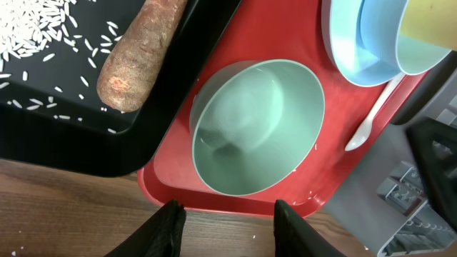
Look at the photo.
(1) In the picture, would the red serving tray at pixel (273, 29) be moved right or left to get to the yellow cup at pixel (429, 24)?
Solution: Right.
(2) In the picture, would the red serving tray at pixel (273, 29) be moved right or left to get to the white spoon at pixel (360, 135)?
Solution: Right.
(3) To end up at the white spoon at pixel (360, 135), does the yellow cup at pixel (429, 24) have to move farther from the camera or closer to it?
Solution: Farther.
(4) Hey, can you tell me whether the red serving tray at pixel (273, 29) is closer to the camera or farther from it than the white spoon at pixel (360, 135)?
Solution: Closer.
(5) Relative to where the red serving tray at pixel (273, 29) is in the frame, is the white spoon at pixel (360, 135) up or down?
Solution: Down.
